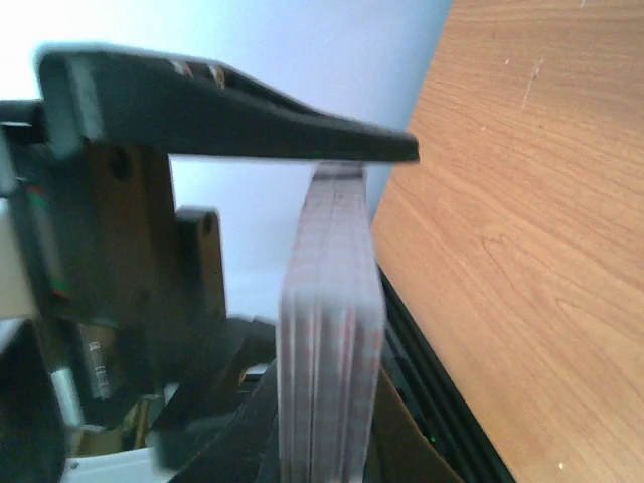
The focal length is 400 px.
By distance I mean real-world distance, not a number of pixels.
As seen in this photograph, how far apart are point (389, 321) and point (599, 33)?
32.3cm

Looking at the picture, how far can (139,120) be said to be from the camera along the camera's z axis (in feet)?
0.268

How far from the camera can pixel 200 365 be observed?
153mm

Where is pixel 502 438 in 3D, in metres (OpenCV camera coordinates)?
(0.133, 0.146, 0.288)

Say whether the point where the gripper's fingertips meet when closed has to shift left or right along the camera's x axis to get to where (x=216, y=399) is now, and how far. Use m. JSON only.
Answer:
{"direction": "left", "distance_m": 0.039}

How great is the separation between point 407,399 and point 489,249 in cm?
17.9

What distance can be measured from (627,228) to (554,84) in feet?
0.392

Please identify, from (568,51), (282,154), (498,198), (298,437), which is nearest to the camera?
(298,437)

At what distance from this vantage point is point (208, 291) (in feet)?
0.514

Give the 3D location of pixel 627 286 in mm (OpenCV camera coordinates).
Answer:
(170, 25, 218)

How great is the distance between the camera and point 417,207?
43.2cm

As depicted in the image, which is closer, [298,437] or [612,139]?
[298,437]

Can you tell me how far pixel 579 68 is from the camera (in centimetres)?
26.1

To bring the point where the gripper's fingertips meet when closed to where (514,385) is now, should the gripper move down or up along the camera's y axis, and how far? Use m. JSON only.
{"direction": "down", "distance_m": 0.071}

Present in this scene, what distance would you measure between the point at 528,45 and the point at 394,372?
331 millimetres

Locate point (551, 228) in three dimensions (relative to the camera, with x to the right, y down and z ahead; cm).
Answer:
(15.7, -0.8, 26.8)

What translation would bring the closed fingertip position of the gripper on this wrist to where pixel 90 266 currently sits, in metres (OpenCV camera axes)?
(-0.060, -0.027, 0.003)

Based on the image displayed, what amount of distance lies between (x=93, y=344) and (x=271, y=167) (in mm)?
415

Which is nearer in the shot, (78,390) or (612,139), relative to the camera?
(78,390)

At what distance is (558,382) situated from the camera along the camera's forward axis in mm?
250

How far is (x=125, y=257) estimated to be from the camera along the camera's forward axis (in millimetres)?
107

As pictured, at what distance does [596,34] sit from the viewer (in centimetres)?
25.2

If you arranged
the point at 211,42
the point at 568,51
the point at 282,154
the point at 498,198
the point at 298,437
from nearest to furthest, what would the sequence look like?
1. the point at 298,437
2. the point at 282,154
3. the point at 568,51
4. the point at 498,198
5. the point at 211,42

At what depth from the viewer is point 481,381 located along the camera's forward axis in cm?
31.4

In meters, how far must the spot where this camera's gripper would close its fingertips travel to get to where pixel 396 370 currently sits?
0.356

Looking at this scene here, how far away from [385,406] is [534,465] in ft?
0.862

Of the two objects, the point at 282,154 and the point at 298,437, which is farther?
the point at 282,154
